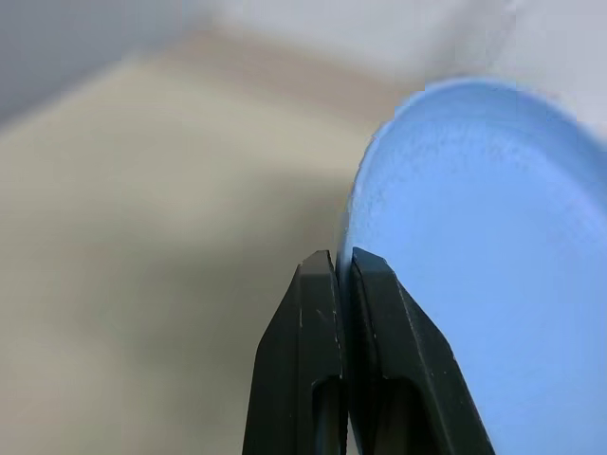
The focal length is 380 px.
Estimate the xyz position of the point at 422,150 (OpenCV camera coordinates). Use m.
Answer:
(0.046, -0.031, 0.145)

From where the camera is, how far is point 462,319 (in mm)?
132

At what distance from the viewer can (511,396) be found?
12.7cm

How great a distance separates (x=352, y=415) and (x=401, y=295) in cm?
2.5

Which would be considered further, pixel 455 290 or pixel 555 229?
pixel 555 229

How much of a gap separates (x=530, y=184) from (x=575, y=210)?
0.028m

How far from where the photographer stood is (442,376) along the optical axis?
6.1 cm

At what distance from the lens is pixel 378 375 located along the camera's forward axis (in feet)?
0.199

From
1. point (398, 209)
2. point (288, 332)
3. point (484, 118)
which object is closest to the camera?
point (288, 332)

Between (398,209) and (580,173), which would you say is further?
(580,173)

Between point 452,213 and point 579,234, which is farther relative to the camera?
point 579,234

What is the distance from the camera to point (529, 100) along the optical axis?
6.45 inches

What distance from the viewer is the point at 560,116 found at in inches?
6.64

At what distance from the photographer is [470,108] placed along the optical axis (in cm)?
15.7

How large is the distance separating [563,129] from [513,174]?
0.031 metres

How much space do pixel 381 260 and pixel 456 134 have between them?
0.096 metres

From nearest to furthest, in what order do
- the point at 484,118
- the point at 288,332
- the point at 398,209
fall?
the point at 288,332, the point at 398,209, the point at 484,118

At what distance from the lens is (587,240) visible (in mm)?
182

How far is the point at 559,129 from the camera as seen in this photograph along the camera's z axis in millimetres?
172

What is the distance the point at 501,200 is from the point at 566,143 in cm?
4.5

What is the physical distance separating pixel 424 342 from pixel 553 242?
149 mm

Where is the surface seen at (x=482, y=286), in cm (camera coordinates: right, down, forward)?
(6.9, 2.2, 14.4)

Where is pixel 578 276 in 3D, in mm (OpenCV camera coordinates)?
(129, 22, 174)
